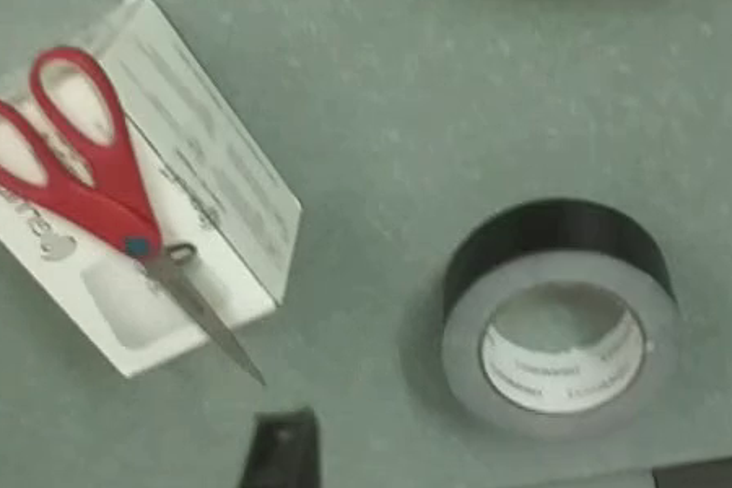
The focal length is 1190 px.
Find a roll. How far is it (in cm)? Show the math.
Location: (562, 313)
Endpoints: (559, 199), (559, 438)
Size in pixels = 438 - 199 = 239 px
Physical size ≈ 12.2 cm
Depth = focal length · physical size / size in pixels = 1190 · 12.2 / 239 = 60.7 cm
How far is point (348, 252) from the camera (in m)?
0.61
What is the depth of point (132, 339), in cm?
53.8
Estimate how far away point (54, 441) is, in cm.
69.9
